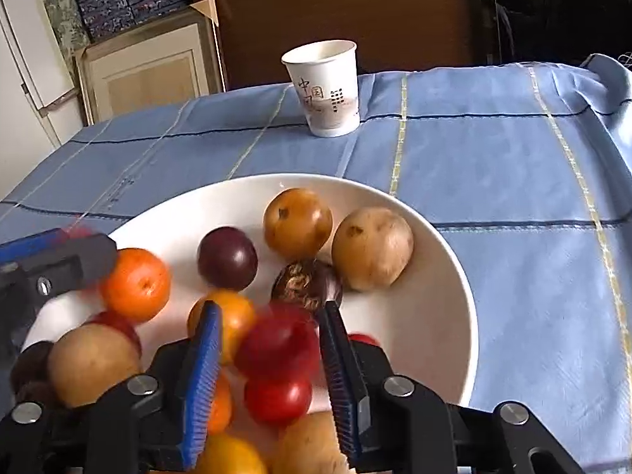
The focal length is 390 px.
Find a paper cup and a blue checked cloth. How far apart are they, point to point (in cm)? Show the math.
Paper cup: at (326, 87), depth ~ 34.4 cm
Blue checked cloth: at (554, 194), depth ~ 23.2 cm
Gap across the image ~ 18.8 cm
Depth gap = 34.4 - 23.2 = 11.2 cm
Total distance = sqrt(gap across the image**2 + depth gap**2) = sqrt(18.8**2 + 11.2**2) = 21.9 cm
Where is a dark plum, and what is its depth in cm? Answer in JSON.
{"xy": [228, 258], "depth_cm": 22.3}
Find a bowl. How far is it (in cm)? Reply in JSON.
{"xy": [453, 321], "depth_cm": 15.7}
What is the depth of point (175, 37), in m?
1.19
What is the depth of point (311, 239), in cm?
22.8
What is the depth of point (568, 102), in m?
0.31
